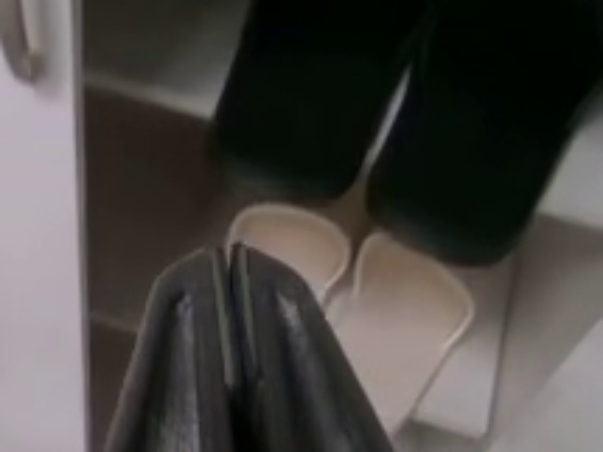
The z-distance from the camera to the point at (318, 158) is 0.49 m.
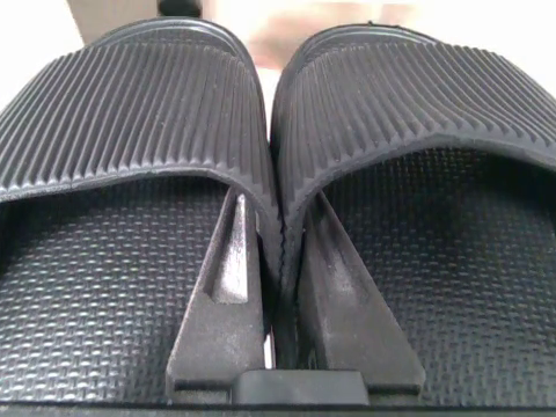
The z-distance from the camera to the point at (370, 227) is 0.16 m.
